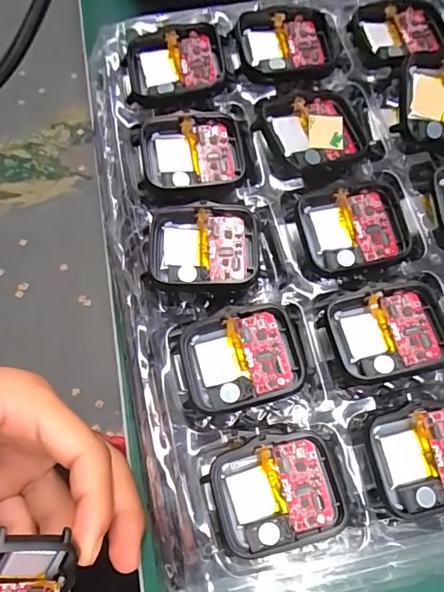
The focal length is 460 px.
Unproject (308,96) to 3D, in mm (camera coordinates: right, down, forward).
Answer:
(39, -84, 226)

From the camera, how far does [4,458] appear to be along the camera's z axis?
0.670 ft

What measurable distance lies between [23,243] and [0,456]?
97.8 cm

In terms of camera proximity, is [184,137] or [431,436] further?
[184,137]

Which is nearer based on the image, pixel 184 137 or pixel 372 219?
pixel 372 219

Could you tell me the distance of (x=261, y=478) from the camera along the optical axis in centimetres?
15.2

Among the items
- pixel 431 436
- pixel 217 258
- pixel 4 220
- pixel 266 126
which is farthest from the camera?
pixel 4 220

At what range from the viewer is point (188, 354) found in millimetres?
176

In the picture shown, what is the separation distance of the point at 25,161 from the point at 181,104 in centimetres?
109.0

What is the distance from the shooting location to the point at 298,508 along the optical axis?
145mm

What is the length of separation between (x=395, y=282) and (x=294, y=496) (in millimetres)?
92

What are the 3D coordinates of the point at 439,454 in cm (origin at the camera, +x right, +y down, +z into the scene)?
(7.8, 5.7, 15.3)

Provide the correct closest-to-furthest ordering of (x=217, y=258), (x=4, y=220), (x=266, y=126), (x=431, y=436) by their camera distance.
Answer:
(x=431, y=436)
(x=217, y=258)
(x=266, y=126)
(x=4, y=220)

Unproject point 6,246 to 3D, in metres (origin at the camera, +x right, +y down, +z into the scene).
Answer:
(-0.484, -0.094, 1.092)

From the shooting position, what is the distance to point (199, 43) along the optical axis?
23.6cm

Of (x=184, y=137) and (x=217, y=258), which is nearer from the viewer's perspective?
(x=217, y=258)

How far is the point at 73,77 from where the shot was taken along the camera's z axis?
127.8 cm

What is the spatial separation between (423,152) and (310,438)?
0.137 meters

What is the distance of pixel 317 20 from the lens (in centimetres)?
24.3

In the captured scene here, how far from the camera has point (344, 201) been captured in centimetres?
20.1

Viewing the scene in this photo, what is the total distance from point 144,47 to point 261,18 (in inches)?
2.27

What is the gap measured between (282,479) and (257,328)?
0.187 ft

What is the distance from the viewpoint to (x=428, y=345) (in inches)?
6.67
